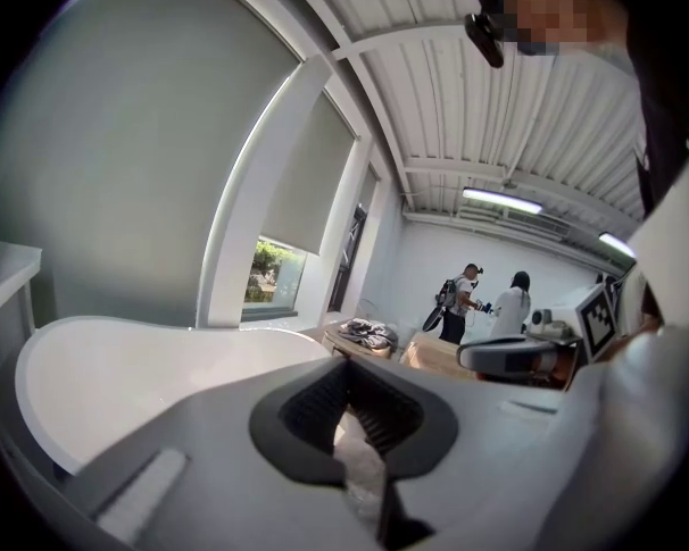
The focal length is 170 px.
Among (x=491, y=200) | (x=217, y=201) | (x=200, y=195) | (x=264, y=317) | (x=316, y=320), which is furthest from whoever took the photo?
(x=491, y=200)

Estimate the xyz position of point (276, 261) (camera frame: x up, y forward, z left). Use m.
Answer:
(0.121, 1.454, 0.600)

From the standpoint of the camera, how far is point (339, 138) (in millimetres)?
1401

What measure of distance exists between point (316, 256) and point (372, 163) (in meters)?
1.478

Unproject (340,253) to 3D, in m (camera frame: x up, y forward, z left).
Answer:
(0.206, 1.613, 0.037)

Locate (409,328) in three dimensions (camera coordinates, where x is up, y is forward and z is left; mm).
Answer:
(-879, 2646, -1073)

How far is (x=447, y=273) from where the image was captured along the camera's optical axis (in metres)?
3.005

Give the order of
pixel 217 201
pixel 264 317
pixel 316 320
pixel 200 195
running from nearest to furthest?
1. pixel 200 195
2. pixel 217 201
3. pixel 264 317
4. pixel 316 320

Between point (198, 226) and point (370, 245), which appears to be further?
point (370, 245)

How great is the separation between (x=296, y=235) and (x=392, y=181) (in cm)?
187.8

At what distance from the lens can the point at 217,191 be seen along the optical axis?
29.27 inches

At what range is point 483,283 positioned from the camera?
2664mm

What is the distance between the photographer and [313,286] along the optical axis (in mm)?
1644

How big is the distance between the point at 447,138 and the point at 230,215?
2329mm

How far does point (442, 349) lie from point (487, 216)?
8.893ft

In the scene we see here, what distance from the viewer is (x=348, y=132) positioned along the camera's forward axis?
1.472m

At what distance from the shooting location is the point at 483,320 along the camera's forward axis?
8.413 feet

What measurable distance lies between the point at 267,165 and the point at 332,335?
3.899 feet

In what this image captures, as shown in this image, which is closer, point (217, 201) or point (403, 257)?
point (217, 201)

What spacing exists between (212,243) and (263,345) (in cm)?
68.2

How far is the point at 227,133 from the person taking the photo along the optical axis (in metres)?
0.658

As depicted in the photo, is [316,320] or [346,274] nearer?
[316,320]

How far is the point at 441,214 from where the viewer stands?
3.014m
